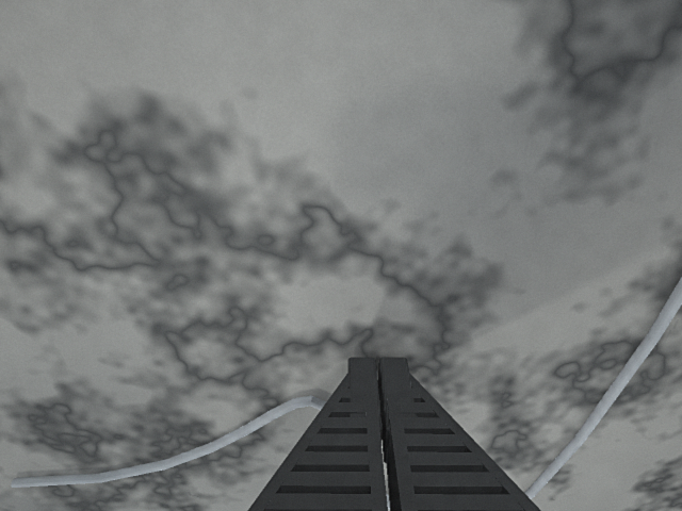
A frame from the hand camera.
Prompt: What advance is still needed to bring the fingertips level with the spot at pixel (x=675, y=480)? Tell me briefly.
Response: 0.9 cm from the fingertips.

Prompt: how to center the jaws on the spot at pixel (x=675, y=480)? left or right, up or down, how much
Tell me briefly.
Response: 12.1 cm right and 6.7 cm down in the tool frame.

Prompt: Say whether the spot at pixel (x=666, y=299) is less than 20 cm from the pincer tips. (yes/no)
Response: yes

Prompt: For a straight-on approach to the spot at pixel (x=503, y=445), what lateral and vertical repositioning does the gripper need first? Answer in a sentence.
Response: Jog 4.7 cm right and 4.0 cm down.

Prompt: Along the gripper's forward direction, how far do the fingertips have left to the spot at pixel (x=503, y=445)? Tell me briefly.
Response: About 0.5 cm.

